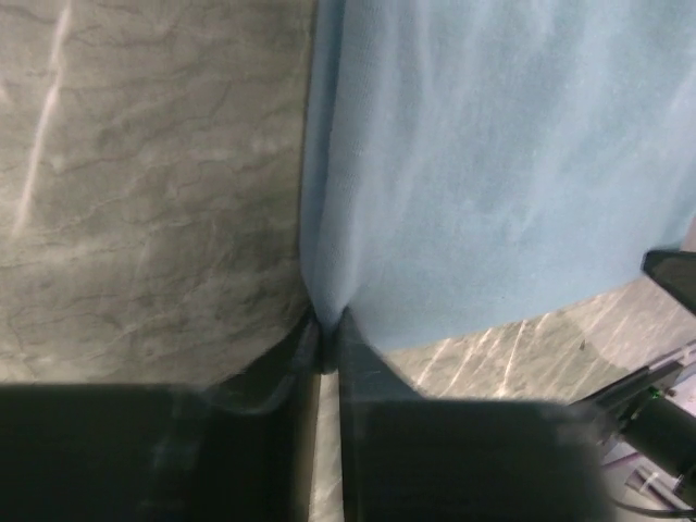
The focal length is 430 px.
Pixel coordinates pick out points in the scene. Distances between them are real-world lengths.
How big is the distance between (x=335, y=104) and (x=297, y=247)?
0.146 feet

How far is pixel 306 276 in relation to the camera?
0.141 meters

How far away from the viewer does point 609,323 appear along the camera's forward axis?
319 millimetres

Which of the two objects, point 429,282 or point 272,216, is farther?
point 429,282

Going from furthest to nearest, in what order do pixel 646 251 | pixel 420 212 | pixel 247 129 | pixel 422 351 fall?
pixel 646 251, pixel 422 351, pixel 420 212, pixel 247 129

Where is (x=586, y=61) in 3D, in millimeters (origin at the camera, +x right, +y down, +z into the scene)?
(92, -78, 161)

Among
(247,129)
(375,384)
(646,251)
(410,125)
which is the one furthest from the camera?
(646,251)

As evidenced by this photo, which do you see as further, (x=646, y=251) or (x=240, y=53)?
(x=646, y=251)

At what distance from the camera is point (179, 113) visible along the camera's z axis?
3.94 inches

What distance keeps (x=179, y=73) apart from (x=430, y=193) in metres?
0.090

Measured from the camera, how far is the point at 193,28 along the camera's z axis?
0.307ft

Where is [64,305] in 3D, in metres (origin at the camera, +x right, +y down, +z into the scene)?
(-0.071, 0.010, 0.106)

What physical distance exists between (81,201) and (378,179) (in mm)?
82

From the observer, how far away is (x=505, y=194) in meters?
0.174

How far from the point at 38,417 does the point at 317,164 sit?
0.333 feet

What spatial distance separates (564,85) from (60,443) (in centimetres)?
18.5

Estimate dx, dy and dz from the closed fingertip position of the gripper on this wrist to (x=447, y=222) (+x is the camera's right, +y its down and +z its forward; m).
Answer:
(0.045, -0.034, 0.014)

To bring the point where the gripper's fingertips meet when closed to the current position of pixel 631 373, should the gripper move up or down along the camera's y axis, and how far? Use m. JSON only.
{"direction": "down", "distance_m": 0.092}

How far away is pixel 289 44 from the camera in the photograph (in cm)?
10.6

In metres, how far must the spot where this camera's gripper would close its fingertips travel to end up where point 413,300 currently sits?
0.041

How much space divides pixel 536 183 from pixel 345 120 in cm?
10.2

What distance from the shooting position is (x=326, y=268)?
13.8 centimetres

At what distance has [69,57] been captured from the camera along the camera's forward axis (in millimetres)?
85

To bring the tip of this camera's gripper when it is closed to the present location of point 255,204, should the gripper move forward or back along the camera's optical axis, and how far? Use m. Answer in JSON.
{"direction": "back", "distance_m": 0.028}

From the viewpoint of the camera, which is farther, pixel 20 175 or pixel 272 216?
pixel 272 216

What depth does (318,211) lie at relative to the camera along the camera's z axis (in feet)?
0.430

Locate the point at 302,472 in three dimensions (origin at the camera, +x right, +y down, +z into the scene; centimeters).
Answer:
(-0.8, 3.6, 7.4)
